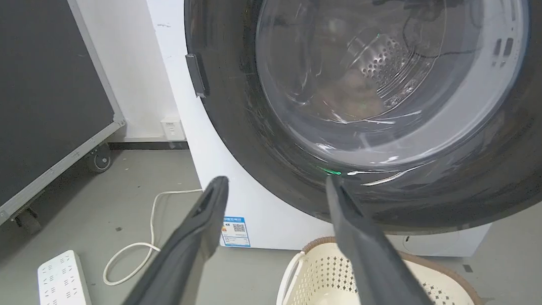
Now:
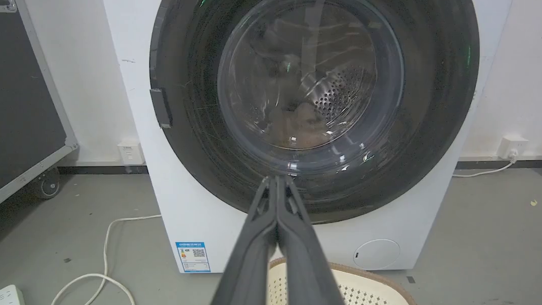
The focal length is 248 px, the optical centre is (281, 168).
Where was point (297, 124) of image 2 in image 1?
[344, 93]
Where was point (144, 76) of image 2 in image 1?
[180, 42]
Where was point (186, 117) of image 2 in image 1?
[223, 87]
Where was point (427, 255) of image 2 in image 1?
[485, 243]
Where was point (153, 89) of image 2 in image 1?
[188, 55]
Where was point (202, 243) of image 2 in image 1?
[242, 219]
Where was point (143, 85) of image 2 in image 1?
[179, 52]
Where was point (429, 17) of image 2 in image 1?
out of view
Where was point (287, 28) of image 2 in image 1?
out of view
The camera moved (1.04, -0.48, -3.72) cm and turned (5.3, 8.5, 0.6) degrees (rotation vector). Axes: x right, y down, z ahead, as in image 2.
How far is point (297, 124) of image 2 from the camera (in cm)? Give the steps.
Match in image 1: (344, 93)
Lens distortion: small
With the camera's turn undone = (344, 93) rotated by (-5.3, -8.5, -0.6) degrees = (304, 119)
Parallax in x = 304 - 297 = 7 px, too small to triangulate
Estimated depth ≈ 49.2 cm
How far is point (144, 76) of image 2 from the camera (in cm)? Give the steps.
Match in image 1: (180, 42)
Lens distortion: small
With the camera's turn undone = (180, 42) rotated by (-5.3, -8.5, -0.6) degrees = (138, 63)
Parallax in y = 63 - 76 = -13 px
Pixels from centre = 63 - 168 = -105 px
Depth = (focal length * move down - pixels from centre * move ahead) / parallax = (248 * (-0.48) - (-105) * (-3.72)) / (-13) = (-119.04 - 390.6) / (-13) = -509.64 / (-13) = 39.2 cm
